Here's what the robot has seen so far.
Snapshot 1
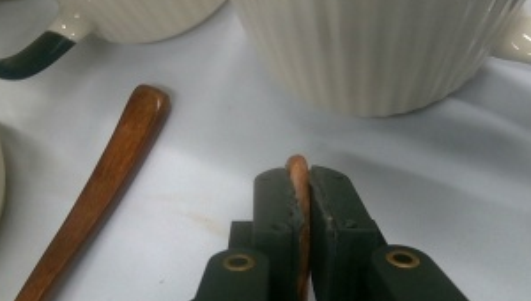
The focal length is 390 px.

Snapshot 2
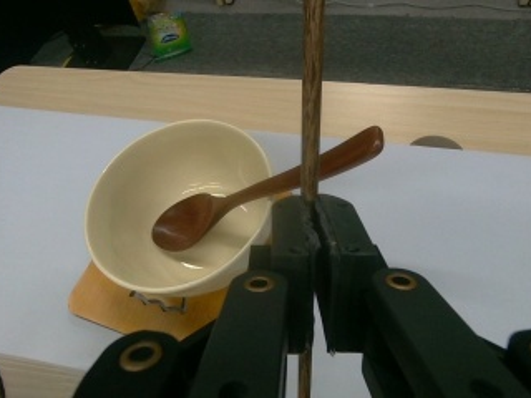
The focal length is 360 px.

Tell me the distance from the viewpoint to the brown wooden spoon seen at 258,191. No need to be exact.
The brown wooden spoon seen at 258,191 sits about 0.21m away.

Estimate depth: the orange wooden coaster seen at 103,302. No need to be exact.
Roughly 0.27m from the viewpoint.

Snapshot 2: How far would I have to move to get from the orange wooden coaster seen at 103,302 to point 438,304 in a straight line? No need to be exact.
approx 0.26m

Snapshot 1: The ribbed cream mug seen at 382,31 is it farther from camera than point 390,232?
No.

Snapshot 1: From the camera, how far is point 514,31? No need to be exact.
0.10m, roughly.

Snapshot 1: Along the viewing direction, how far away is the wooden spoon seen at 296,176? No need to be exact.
The wooden spoon seen at 296,176 sits about 0.10m away.

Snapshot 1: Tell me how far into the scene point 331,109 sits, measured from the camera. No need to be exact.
Roughly 0.12m from the viewpoint.

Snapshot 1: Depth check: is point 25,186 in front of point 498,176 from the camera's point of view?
No.

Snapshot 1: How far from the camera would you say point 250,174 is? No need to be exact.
That's 0.13m.

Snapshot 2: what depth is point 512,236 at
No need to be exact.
I'd say 0.24m.

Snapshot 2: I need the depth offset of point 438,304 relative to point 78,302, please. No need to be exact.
Depth difference is -0.21m.

